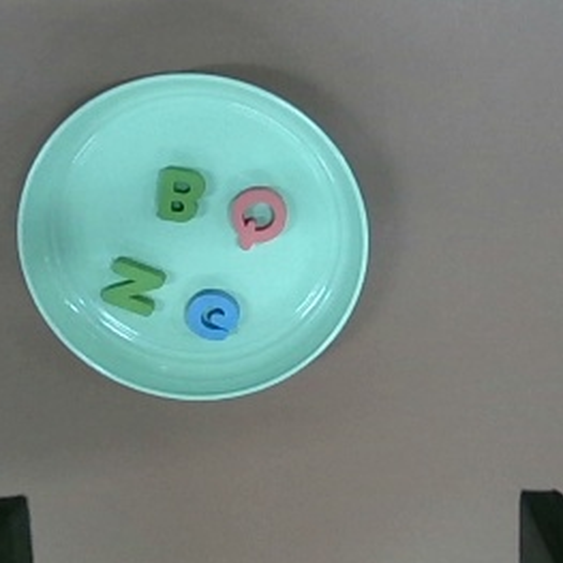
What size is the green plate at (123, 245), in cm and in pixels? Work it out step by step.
Real size: about 19.6 cm
Opposite edges: (20, 236), (367, 236)
Apparent size = 367 - 20 = 347 px
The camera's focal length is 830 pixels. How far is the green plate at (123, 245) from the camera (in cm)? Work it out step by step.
Depth = focal length * real size / apparent size = 830 * 19.6 / 347 = 46.9 cm
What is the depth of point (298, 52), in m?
0.46
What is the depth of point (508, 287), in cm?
51.4
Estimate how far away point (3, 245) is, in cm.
49.4
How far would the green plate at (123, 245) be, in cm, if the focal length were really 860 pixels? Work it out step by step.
Depth = focal length * real size / apparent size = 860 * 19.6 / 347 = 48.6 cm
